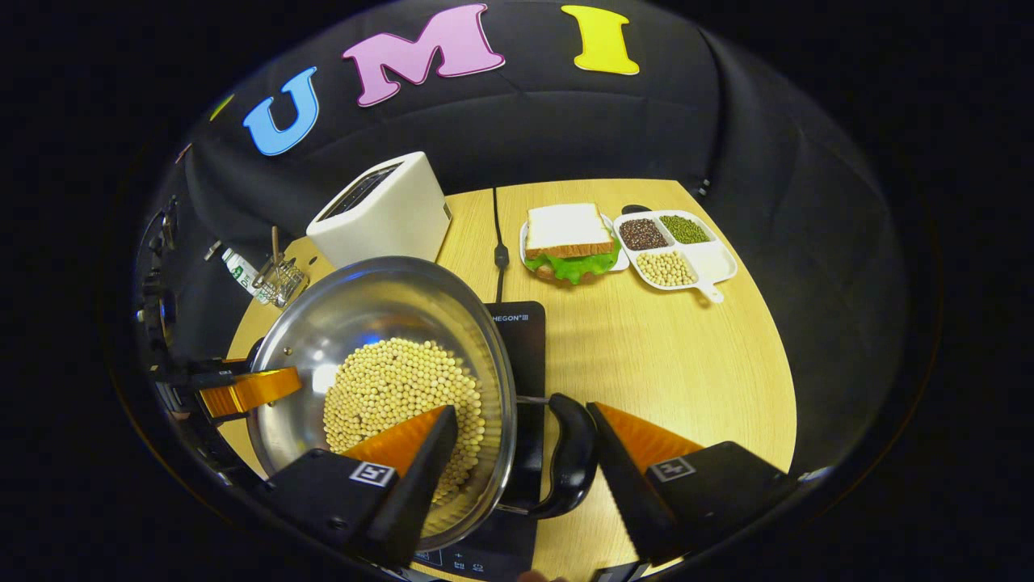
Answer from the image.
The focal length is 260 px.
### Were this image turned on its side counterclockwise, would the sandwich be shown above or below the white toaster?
Above.

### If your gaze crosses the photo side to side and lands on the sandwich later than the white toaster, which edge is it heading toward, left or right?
Right.

